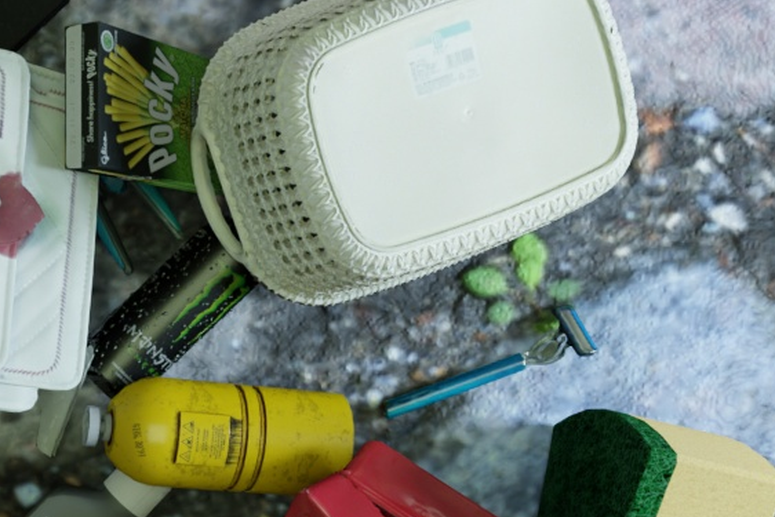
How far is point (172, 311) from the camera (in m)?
0.799
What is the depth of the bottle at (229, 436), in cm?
80.2
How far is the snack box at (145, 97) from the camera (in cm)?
77.5
